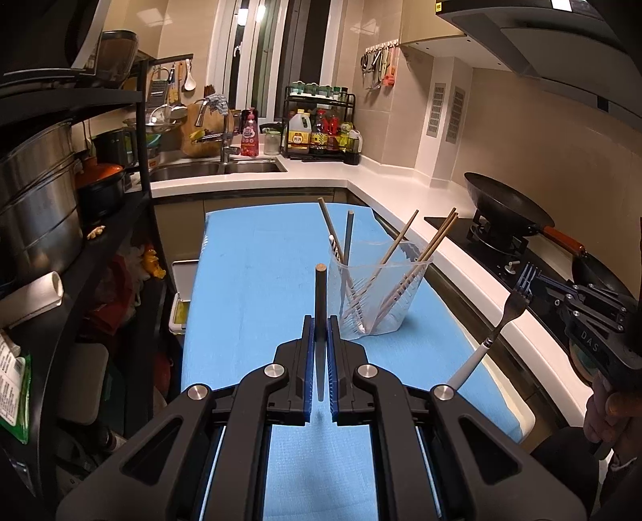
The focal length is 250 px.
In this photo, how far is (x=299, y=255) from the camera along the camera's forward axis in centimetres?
57.6

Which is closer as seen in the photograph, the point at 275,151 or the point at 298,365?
the point at 298,365

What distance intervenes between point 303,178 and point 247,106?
775 millimetres

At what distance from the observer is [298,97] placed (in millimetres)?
1116

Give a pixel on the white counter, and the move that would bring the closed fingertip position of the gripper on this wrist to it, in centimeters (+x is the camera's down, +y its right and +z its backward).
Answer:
(401, 192), offset (-31.6, 32.6, -81.8)

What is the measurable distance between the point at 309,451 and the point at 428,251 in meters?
0.313

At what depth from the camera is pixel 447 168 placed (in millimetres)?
1083

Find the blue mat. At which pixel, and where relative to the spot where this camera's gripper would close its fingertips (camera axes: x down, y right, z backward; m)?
[249,280], offset (0.005, -0.144, -0.351)

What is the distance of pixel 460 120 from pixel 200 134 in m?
1.280

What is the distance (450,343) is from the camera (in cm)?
39.2

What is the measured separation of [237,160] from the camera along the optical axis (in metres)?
1.184

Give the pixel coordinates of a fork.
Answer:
[510, 316]

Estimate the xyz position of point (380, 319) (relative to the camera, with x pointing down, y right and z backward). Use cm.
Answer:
(9.6, 9.7, -38.6)

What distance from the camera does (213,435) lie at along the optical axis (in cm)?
5.8

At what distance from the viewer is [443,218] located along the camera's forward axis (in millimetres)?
753

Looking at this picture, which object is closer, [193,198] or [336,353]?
[336,353]

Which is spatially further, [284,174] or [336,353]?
[284,174]

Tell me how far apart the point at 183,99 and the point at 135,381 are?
1352mm

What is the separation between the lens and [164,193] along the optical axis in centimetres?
77.3

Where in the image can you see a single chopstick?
(321, 297)

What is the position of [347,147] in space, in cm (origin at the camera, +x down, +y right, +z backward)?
(-63.2, 14.7, -127.3)
